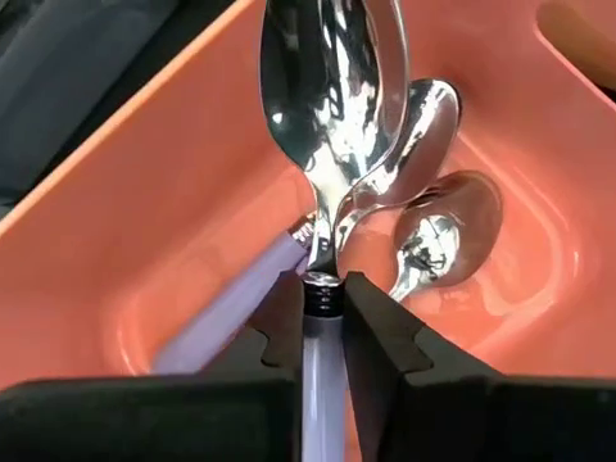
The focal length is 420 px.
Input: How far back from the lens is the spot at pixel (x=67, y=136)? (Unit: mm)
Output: 192
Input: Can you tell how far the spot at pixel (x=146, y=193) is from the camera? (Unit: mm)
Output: 147
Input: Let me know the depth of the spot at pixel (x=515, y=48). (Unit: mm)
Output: 148
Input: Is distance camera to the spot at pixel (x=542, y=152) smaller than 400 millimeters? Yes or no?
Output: yes
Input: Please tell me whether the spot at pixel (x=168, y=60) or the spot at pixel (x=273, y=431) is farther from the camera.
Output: spot at pixel (x=168, y=60)
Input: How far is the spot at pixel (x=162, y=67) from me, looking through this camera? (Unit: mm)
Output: 191
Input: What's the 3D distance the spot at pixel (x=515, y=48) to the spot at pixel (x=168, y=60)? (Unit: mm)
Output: 145
